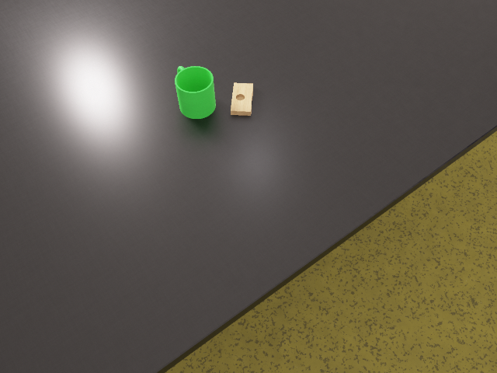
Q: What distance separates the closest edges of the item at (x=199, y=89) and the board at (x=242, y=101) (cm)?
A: approximately 4 centimetres
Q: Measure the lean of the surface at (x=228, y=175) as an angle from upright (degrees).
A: approximately 90 degrees
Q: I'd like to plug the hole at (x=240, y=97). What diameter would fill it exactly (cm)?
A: approximately 2 centimetres
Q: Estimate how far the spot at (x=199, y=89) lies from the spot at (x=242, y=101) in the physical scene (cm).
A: approximately 10 centimetres
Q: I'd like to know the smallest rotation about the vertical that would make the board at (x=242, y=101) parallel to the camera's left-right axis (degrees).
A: approximately 86 degrees
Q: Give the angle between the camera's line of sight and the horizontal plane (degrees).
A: approximately 56 degrees
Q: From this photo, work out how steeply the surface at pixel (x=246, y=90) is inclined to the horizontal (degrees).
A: approximately 1 degree
